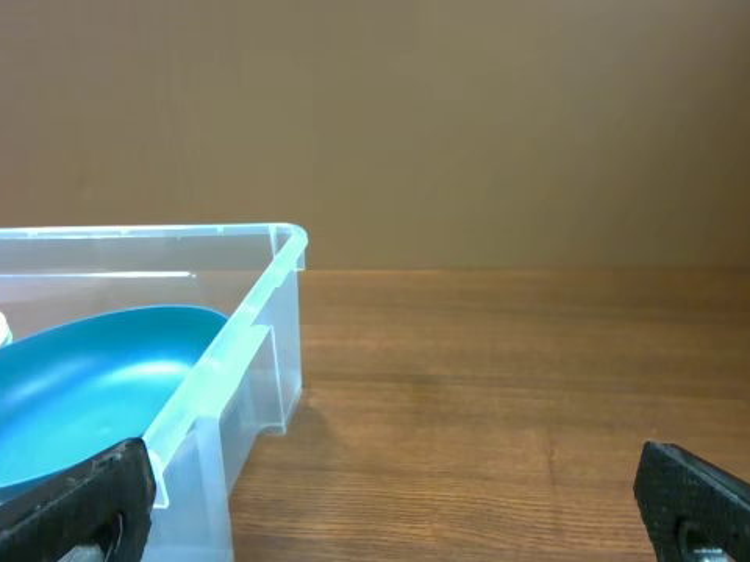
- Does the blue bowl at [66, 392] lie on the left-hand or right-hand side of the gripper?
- Left.
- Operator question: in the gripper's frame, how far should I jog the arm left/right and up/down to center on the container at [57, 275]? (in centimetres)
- Left: 29.5 cm and down: 10.0 cm.
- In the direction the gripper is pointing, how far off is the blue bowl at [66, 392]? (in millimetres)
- 233 mm.
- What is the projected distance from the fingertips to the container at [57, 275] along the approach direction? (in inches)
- 12.1 in.
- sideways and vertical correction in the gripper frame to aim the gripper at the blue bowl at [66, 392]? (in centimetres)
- Left: 25.7 cm and down: 16.2 cm.
